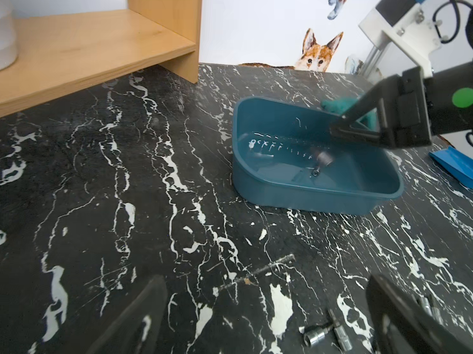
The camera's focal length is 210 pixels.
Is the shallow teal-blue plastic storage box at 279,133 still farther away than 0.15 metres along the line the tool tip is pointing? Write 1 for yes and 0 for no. 1
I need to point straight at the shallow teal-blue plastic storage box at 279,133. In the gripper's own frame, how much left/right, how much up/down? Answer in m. 0.021 metres right; 0.036 metres down
